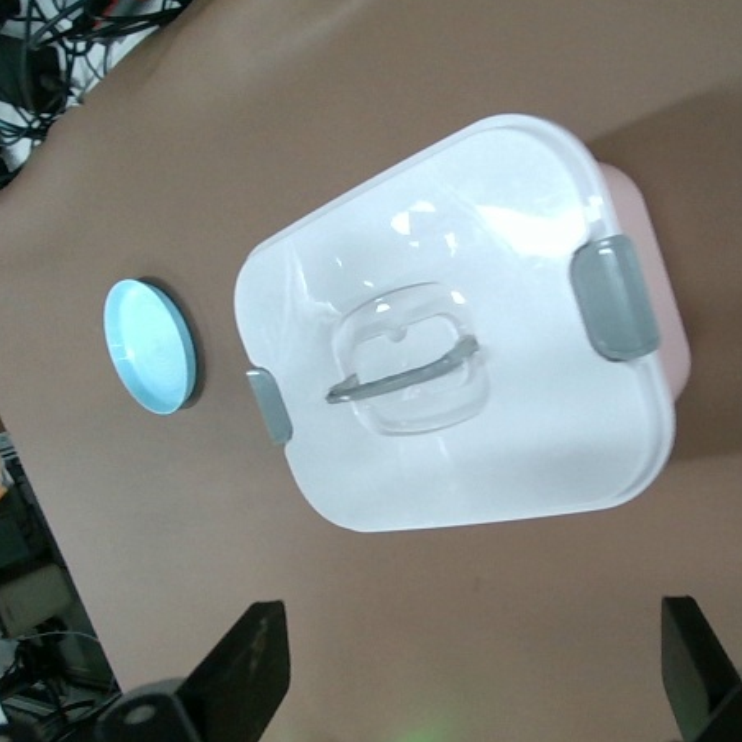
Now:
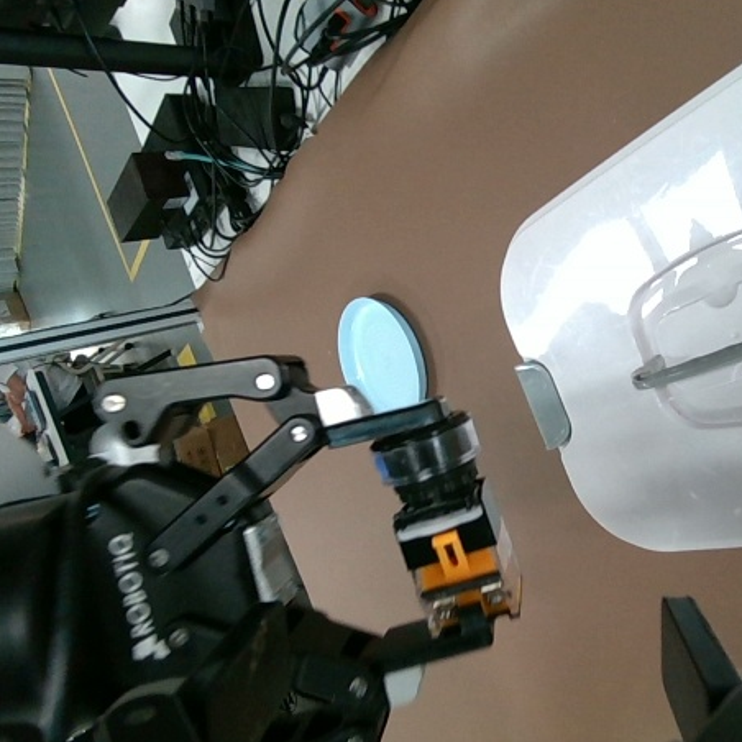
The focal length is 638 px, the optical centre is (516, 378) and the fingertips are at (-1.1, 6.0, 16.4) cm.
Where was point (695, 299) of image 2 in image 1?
[380, 333]
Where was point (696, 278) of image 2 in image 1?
[381, 316]
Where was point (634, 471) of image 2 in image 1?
[340, 466]
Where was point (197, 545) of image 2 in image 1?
out of view
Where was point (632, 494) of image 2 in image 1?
[340, 485]
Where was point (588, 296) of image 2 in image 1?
[304, 319]
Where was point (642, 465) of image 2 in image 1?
[346, 461]
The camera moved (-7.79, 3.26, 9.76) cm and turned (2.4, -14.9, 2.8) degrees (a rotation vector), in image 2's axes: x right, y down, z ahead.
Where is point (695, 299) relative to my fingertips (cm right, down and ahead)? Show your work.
Same point in image 1: (380, 333)
Lens distortion: small
Without the rotation = (380, 333) rotated by (-2.4, 14.9, -2.8) degrees = (547, 363)
Disparity in x = 547 - 695 = -148 px
Pixels from centre = 547 - 516 = 31 px
Depth = (focal length * move right - pixels from centre * move ahead) / disparity = (638 * (-7.79) - 31 * 9.76) / (-148) = (-4970.02 - 302.56) / (-148) = -5272.58 / (-148) = 35.6 cm
Right of the camera = (x - centre x) * depth / focal length = (695 - 516) * 35.6 / 638 = 10.0 cm
Down from the camera = (y - centre y) * depth / focal length = (299 - 378) * 35.6 / 638 = -4.4 cm
From the fingertips = (right, down, depth) - fingertips = (10.0, -4.4, 35.6) - (-1.1, 6.0, 16.4) = (11.1, -10.4, 19.2) cm
Between the fingers? no
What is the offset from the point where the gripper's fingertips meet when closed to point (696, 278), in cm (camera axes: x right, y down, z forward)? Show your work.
Same point in image 1: (381, 316)
Lens distortion: small
Without the rotation = (381, 316) rotated by (-2.4, 14.9, -2.8) degrees = (547, 347)
Disparity in x = 547 - 696 = -149 px
Pixels from centre = 547 - 516 = 31 px
Depth = (focal length * move right - pixels from centre * move ahead) / disparity = (638 * (-7.79) - 31 * 9.76) / (-149) = (-4970.02 - 302.56) / (-149) = -5272.58 / (-149) = 35.4 cm
Right of the camera = (x - centre x) * depth / focal length = (696 - 516) * 35.4 / 638 = 10.0 cm
Down from the camera = (y - centre y) * depth / focal length = (278 - 378) * 35.4 / 638 = -5.5 cm
From the fingertips = (right, down, depth) - fingertips = (10.0, -5.5, 35.4) - (-1.1, 6.0, 16.4) = (11.1, -11.5, 19.0) cm
Between the fingers? no
